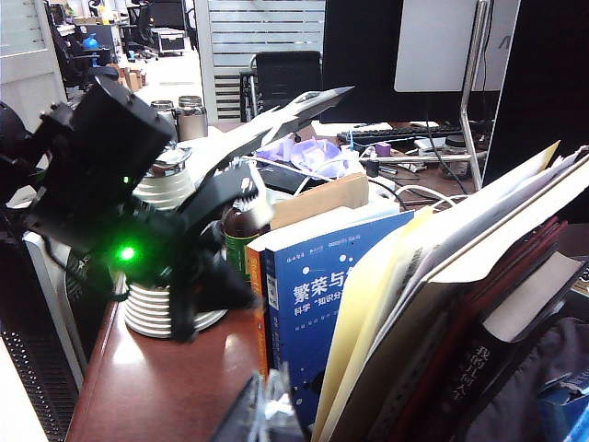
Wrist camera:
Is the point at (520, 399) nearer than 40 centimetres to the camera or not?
yes

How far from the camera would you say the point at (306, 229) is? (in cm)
41.5 centimetres

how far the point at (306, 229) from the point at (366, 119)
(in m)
0.757 metres

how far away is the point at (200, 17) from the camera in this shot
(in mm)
2545 millimetres

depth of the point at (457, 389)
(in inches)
12.4 inches

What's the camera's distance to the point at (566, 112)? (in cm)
55.7 centimetres

